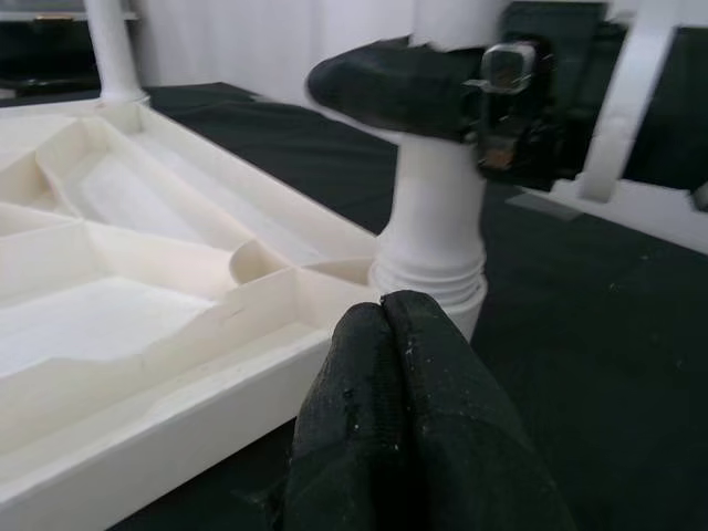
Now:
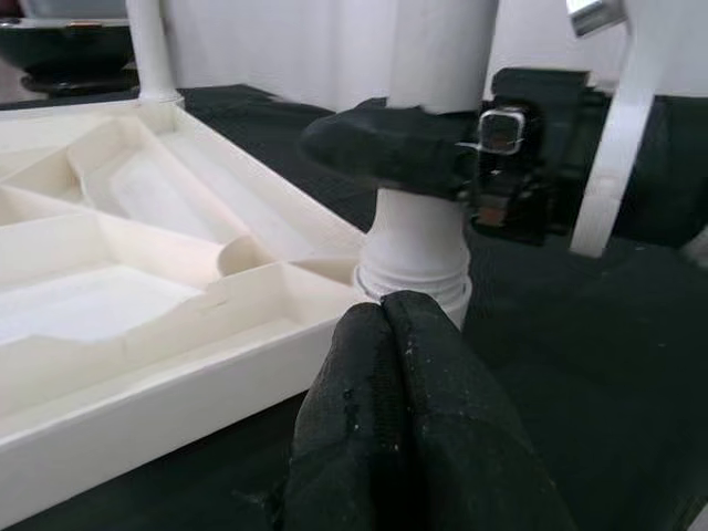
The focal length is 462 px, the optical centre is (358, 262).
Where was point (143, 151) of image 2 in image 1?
[112, 153]
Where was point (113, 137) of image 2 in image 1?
[79, 140]
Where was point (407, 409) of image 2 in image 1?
on the gripper
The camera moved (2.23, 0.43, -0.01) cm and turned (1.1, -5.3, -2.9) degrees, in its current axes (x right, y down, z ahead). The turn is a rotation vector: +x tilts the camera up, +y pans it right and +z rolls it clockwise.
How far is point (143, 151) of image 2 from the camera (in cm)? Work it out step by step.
Match in image 1: (112, 153)
Lens distortion: small
Without the rotation = (112, 153) rotated by (-1.1, 5.3, 2.9) degrees = (171, 156)
Parallax in x = 171 - 143 = 28 px
Pixels from centre = 171 - 358 = -187 px
Depth = (focal length * move right - pixels from centre * move ahead) / parallax = (462 * 2.23 - (-187) * (-0.01)) / 28 = (1030.26 - 1.87) / 28 = 1028.39 / 28 = 36.7 cm
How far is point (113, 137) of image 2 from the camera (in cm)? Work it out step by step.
Match in image 1: (79, 140)
Lens distortion: small
Without the rotation = (79, 140) rotated by (-1.1, 5.3, 2.9) degrees = (141, 143)
Parallax in x = 141 - 113 = 28 px
Pixels from centre = 141 - 358 = -217 px
Depth = (focal length * move right - pixels from centre * move ahead) / parallax = (462 * 2.23 - (-217) * (-0.01)) / 28 = (1030.26 - 2.17) / 28 = 1028.09 / 28 = 36.7 cm
